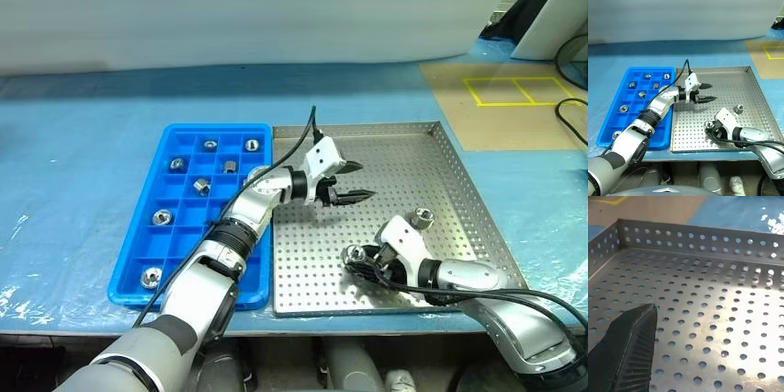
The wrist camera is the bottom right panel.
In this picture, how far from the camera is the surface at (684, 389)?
19.6 centimetres
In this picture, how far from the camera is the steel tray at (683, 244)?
35.1 centimetres
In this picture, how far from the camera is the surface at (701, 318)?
25.7 centimetres
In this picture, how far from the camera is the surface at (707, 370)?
21.0 centimetres
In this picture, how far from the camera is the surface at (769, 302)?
26.9 centimetres
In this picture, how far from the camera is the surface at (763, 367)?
20.9 centimetres
